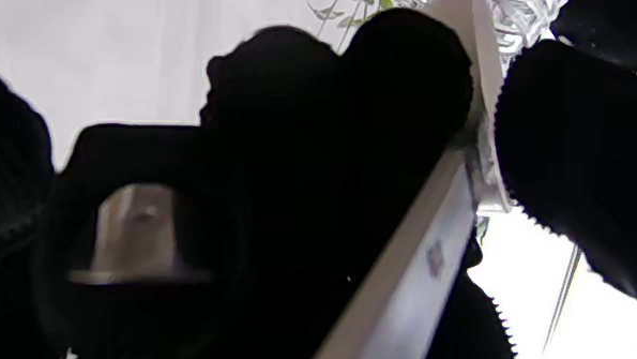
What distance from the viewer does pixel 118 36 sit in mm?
474

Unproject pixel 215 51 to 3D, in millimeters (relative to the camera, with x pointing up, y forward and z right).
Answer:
(136, 604, -110)

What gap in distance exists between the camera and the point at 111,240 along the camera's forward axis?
0.190ft

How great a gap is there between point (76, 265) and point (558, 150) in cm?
5.9

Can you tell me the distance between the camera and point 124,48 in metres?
0.48

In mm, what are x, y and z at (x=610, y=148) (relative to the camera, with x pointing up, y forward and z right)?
(4, 74, 34)

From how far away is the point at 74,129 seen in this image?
0.46 m

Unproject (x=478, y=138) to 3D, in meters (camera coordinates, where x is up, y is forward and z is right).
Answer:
(0.006, 0.086, 0.022)

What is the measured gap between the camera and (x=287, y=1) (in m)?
0.71

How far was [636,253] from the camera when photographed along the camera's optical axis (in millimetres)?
72

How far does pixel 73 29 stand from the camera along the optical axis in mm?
431

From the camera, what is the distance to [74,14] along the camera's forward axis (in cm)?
43.0

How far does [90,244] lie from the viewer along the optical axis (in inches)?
2.27
